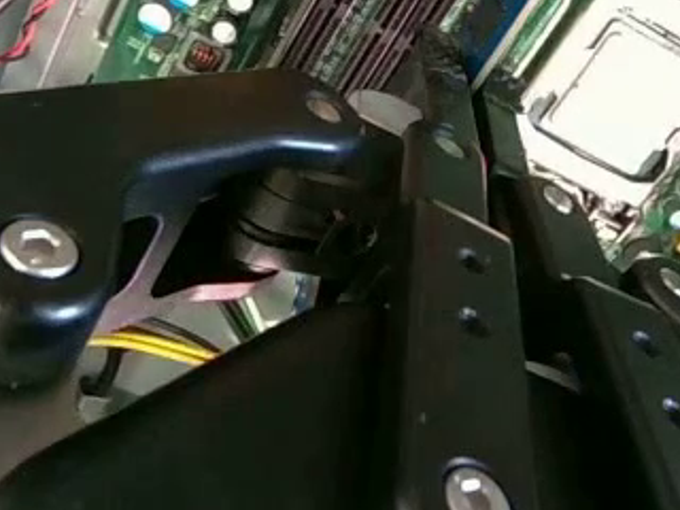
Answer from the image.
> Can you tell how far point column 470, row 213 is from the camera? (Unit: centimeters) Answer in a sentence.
The camera sees point column 470, row 213 at a depth of 10.6 cm.
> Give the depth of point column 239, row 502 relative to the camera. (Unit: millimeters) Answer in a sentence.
The distance between the lens and point column 239, row 502 is 65 mm.
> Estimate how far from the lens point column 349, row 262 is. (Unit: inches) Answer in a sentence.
Point column 349, row 262 appears at a camera distance of 4.4 in.
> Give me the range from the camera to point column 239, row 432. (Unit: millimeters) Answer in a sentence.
The z-distance from the camera to point column 239, row 432 is 70 mm.
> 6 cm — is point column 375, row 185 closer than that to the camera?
no
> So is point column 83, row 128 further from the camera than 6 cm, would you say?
yes
